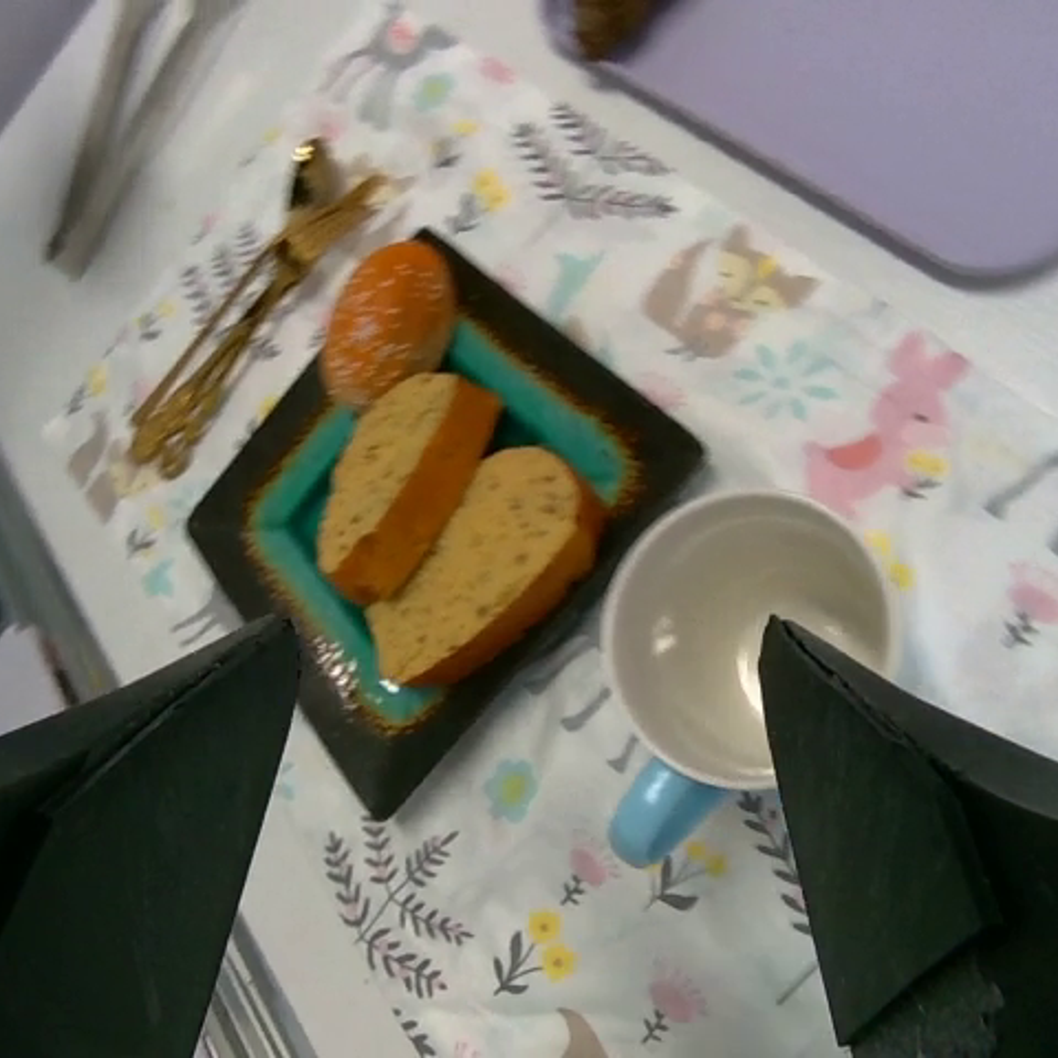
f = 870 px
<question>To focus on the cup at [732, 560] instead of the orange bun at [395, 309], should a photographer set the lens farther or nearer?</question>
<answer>Nearer</answer>
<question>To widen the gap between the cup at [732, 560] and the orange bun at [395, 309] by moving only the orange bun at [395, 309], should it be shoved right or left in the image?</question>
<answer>Left</answer>
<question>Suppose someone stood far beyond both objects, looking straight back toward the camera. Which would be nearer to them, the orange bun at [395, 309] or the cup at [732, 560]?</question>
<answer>The orange bun</answer>
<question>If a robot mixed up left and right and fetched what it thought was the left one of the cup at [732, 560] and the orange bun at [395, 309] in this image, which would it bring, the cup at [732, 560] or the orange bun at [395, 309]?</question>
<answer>The cup</answer>
